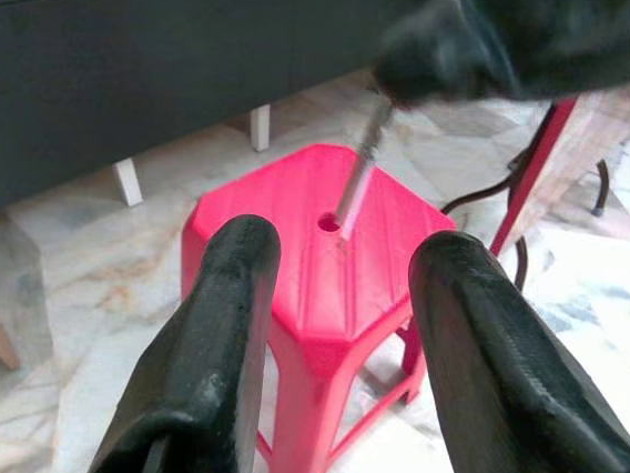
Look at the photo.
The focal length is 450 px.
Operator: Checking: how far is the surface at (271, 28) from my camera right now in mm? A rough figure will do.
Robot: 961 millimetres
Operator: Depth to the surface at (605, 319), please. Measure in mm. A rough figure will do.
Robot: 1039 millimetres
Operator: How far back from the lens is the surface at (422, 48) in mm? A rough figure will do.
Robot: 91 millimetres
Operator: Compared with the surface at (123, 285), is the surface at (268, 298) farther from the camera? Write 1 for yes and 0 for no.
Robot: 0
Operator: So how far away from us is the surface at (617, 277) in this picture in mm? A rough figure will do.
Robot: 1130 millimetres
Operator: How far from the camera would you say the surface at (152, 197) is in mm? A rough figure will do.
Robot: 1172 millimetres
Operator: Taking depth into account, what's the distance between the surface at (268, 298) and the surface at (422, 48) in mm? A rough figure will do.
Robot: 61 millimetres
